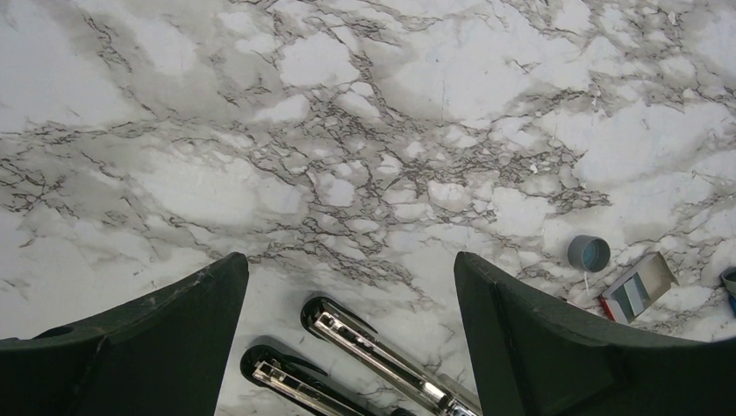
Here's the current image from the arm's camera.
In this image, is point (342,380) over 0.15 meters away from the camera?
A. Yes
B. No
A.

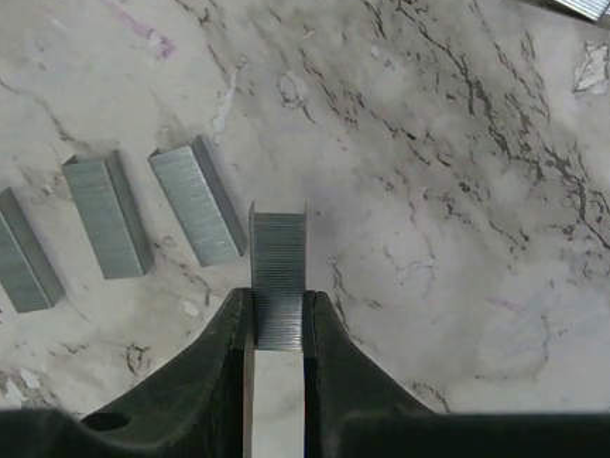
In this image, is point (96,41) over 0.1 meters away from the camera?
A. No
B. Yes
B.

